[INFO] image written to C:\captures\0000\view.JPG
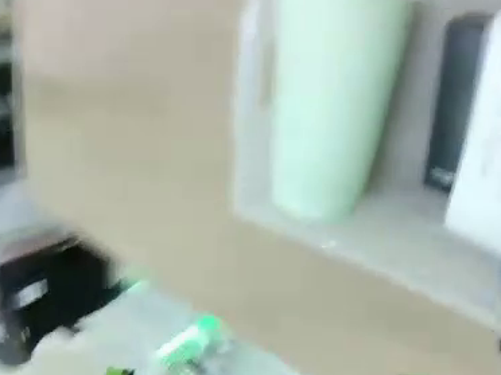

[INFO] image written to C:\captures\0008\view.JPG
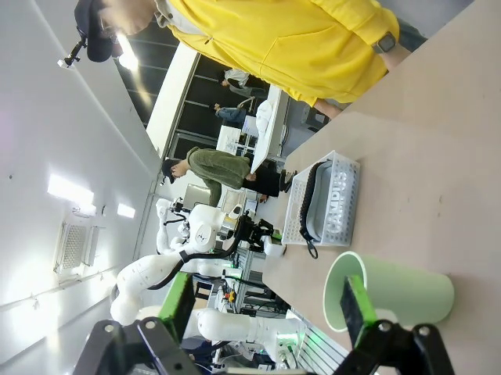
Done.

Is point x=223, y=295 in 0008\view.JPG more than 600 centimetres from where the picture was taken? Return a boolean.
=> False
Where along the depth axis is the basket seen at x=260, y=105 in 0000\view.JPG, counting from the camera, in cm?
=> 34.9
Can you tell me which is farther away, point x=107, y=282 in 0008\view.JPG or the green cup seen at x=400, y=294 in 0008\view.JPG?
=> point x=107, y=282 in 0008\view.JPG
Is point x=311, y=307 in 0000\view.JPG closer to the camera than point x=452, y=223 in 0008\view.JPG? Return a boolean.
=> False
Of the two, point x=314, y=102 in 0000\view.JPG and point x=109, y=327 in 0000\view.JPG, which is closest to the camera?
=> point x=314, y=102 in 0000\view.JPG
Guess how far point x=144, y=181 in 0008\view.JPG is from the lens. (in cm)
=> 504.6
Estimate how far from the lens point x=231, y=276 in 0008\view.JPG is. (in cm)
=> 233.4
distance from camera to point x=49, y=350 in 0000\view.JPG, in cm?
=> 60.3
